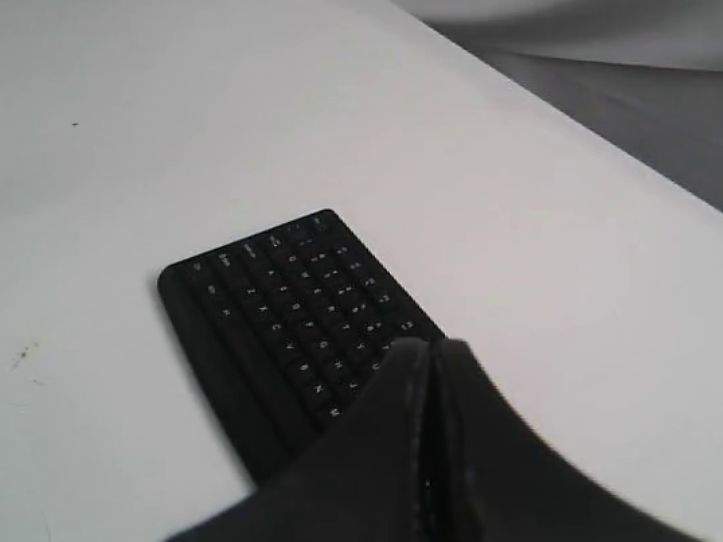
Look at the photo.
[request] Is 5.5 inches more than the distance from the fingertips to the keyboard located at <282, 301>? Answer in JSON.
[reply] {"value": false}
